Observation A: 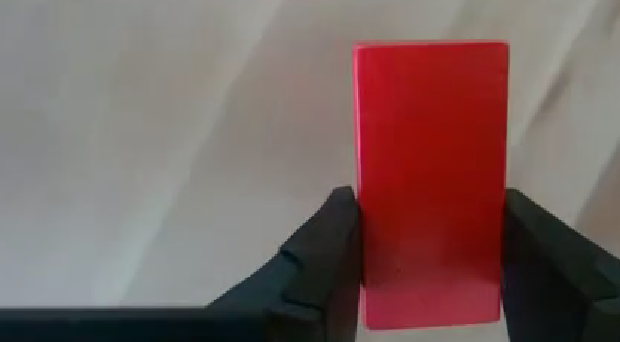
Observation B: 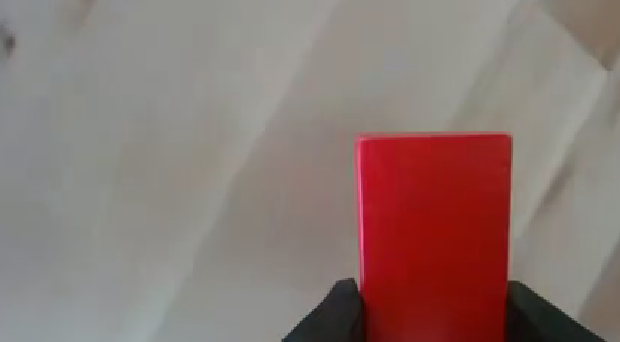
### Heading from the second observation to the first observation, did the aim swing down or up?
down

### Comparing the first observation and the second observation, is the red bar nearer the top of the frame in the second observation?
no

